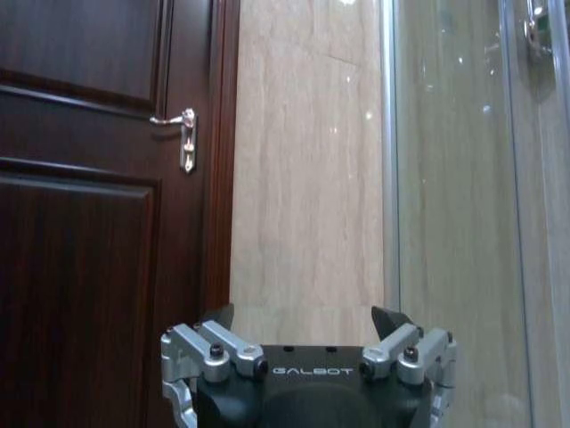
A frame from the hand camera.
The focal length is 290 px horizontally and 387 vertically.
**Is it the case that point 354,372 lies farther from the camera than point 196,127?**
No

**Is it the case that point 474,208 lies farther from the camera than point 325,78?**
No

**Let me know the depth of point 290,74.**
85.3 cm

